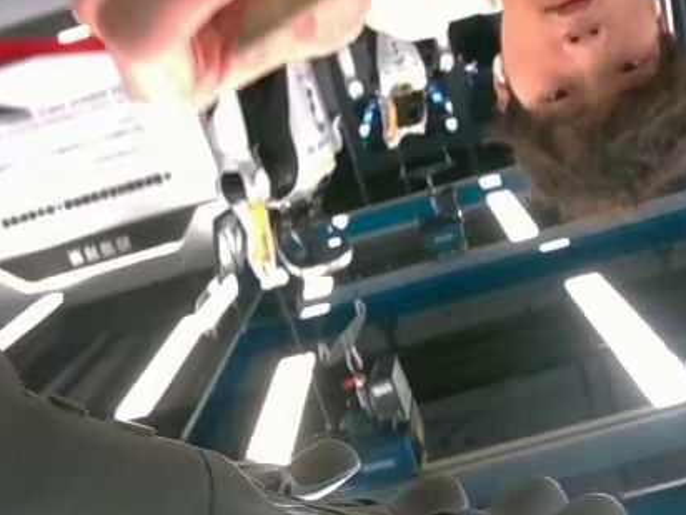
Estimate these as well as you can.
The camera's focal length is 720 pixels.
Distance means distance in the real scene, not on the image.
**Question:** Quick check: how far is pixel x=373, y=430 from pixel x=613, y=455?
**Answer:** About 0.86 m.

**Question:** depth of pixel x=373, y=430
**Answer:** Its depth is about 2.25 m.

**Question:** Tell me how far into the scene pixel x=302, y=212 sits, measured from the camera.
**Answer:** Roughly 2.15 m from the viewpoint.

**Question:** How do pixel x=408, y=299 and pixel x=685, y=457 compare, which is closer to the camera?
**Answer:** Should be pixel x=685, y=457.

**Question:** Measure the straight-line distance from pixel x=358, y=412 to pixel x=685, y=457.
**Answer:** Around 1.15 m, point to point.

